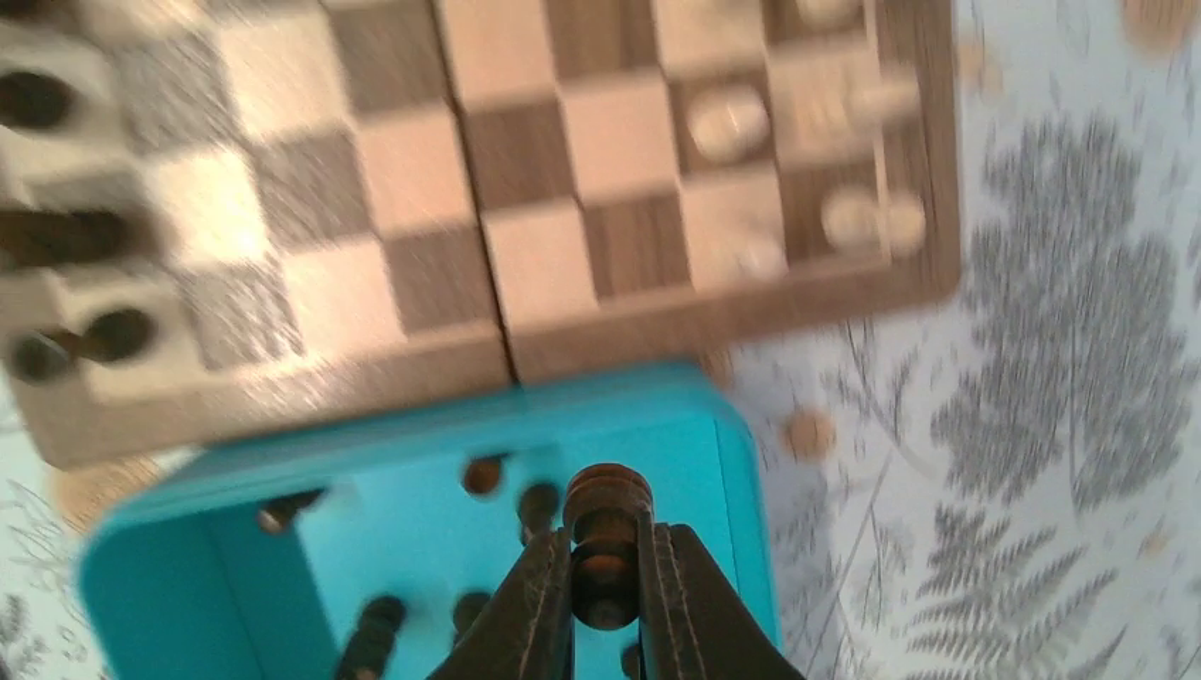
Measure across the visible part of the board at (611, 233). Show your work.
Actual size ≈ 24.4 cm
Endpoints: (135, 233), (958, 233)
Size in pixels = 958 - 135 = 823 px
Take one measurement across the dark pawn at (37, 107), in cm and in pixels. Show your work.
Actual size ≈ 1.4 cm
Endpoints: (37, 74), (37, 131)
Size in pixels = 131 - 74 = 57 px
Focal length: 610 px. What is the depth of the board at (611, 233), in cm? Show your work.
Distance = focal length * actual size / size in pixels = 610 * 24.4 / 823 = 18.1 cm
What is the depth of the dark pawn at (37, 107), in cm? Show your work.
Distance = focal length * actual size / size in pixels = 610 * 1.4 / 57 = 15.0 cm
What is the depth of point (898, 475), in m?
0.23
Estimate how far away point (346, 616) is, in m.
0.23
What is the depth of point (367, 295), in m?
0.18
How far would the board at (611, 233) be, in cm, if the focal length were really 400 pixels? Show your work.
Distance = focal length * actual size / size in pixels = 400 * 24.4 / 823 = 11.9 cm
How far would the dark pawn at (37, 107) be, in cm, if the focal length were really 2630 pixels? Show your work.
Distance = focal length * actual size / size in pixels = 2630 * 1.4 / 57 = 64.6 cm
